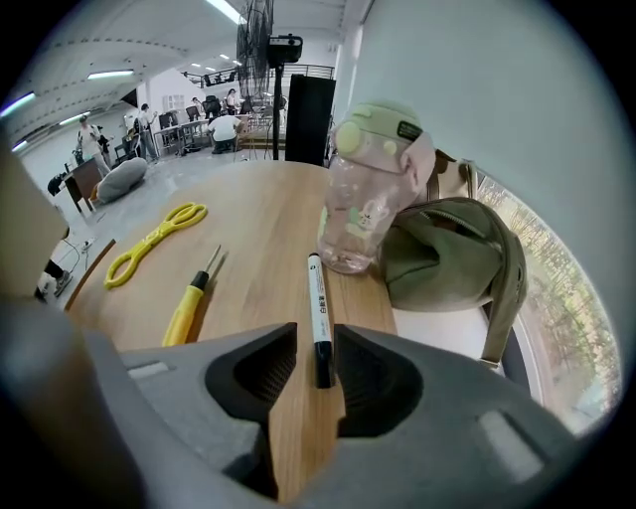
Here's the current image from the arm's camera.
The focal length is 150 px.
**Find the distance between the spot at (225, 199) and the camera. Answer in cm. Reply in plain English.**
The spot at (225, 199) has a depth from the camera of 29.8 centimetres.

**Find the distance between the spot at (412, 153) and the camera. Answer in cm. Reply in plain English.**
The spot at (412, 153) has a depth from the camera of 8.5 centimetres.

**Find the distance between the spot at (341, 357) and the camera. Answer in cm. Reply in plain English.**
The spot at (341, 357) has a depth from the camera of 9.7 centimetres.

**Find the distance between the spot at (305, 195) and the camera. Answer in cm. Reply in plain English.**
The spot at (305, 195) has a depth from the camera of 34.5 centimetres.

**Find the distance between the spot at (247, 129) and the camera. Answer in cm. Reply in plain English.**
The spot at (247, 129) has a depth from the camera of 312.5 centimetres.

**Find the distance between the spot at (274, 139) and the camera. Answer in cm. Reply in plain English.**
The spot at (274, 139) has a depth from the camera of 79.9 centimetres.

